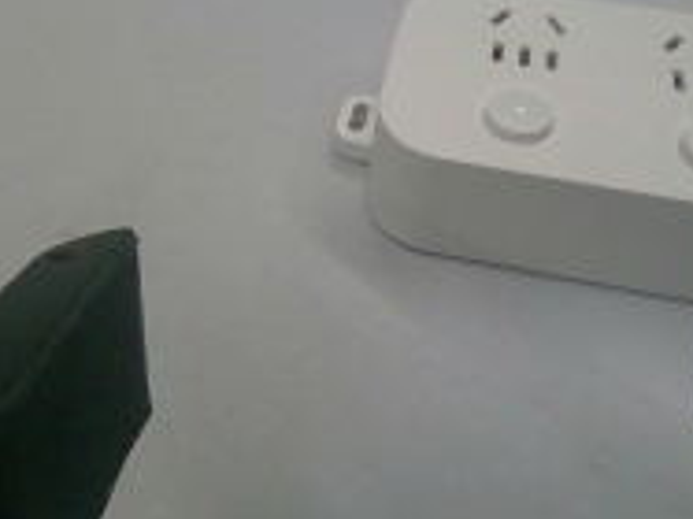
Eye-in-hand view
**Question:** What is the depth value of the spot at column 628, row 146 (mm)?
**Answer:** About 168 mm

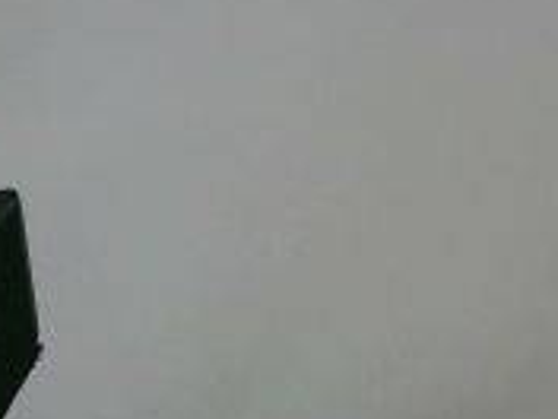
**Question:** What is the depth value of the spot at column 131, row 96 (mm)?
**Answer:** About 321 mm

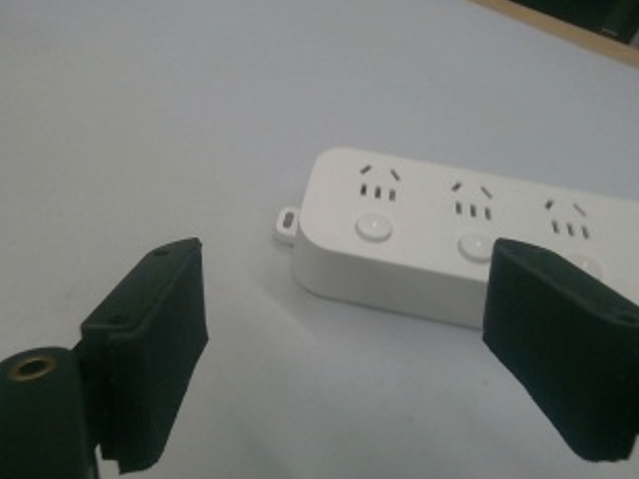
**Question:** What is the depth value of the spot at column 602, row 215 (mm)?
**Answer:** About 205 mm

